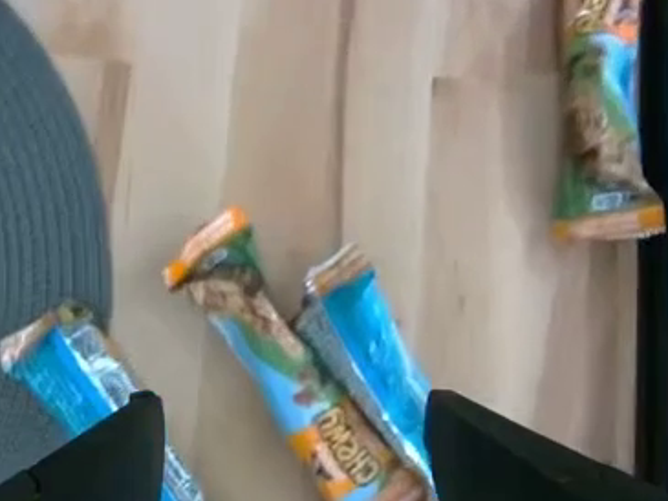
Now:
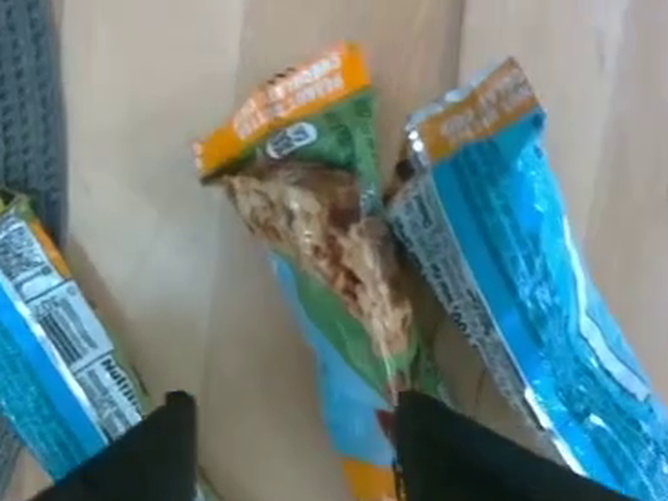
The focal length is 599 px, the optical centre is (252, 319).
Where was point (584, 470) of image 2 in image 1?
[422, 454]
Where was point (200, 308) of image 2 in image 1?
[195, 379]
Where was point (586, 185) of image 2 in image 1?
[414, 303]
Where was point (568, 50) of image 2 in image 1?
[397, 232]
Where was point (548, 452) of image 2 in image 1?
[403, 447]
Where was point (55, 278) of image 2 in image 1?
[109, 360]
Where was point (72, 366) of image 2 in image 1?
hidden
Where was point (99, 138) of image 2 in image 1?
[133, 277]
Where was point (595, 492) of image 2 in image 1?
on the gripper
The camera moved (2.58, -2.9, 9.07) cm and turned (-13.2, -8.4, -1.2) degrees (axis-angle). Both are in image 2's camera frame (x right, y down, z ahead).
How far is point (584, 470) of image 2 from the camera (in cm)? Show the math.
Same point in image 1: (422, 454)
Lens distortion: small
With the camera's turn undone = (422, 454) rotated by (13.2, 8.4, 1.2) degrees = (515, 321)
Shift in y = 321 - 470 = -149 px
Pixels from centre = 321 - 319 = 2 px
Depth = (focal length × move down - pixels from centre × move ahead) / shift = (599 × (-2.9) - 2 × 9.07) / (-149) = (-1737.1 - 18.14) / (-149) = -1755.24 / (-149) = 11.8 cm
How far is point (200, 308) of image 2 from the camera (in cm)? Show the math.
Same point in image 1: (195, 379)
Lens distortion: small
With the camera's turn undone = (195, 379) rotated by (13.2, 8.4, 1.2) degrees = (284, 240)
Shift in x = 284 - 200 = 84 px
Pixels from centre = 284 - 252 = 32 px
Depth = (focal length × move right - pixels from centre × move ahead) / shift = (599 × 2.58 - 32 × 9.07) / 84 = (1545.42 - 290.24) / 84 = 1255.18 / 84 = 14.9 cm
